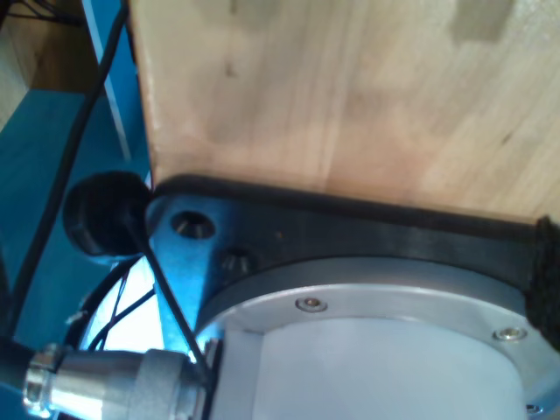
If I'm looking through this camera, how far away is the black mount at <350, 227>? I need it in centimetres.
12.4
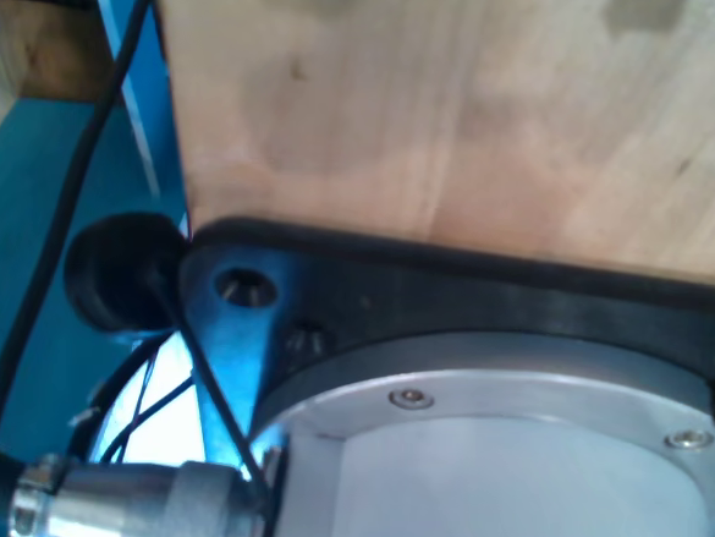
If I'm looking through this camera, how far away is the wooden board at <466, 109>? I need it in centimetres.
10.2
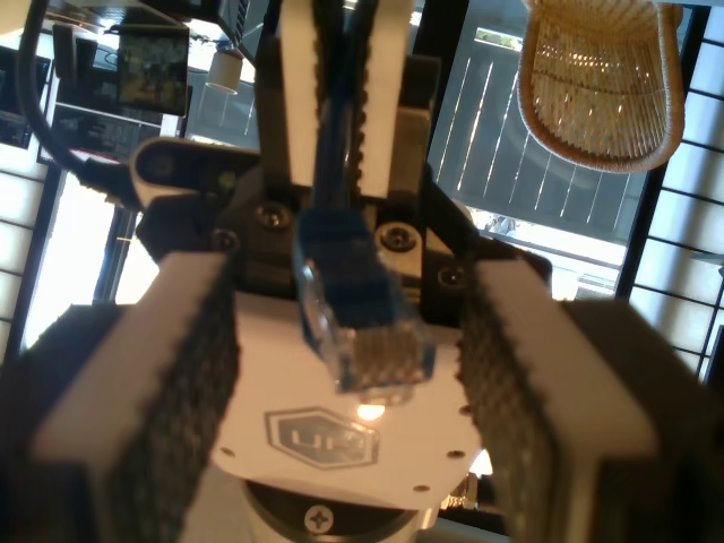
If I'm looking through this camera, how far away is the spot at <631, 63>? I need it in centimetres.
212.9
